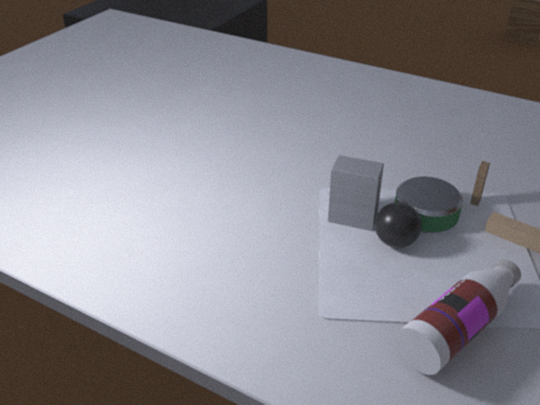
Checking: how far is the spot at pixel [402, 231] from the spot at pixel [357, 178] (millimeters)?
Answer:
84
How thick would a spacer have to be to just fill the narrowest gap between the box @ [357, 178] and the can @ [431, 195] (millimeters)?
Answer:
22
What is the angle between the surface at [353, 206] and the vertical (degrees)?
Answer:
0
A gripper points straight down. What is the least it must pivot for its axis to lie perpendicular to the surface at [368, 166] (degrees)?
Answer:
0
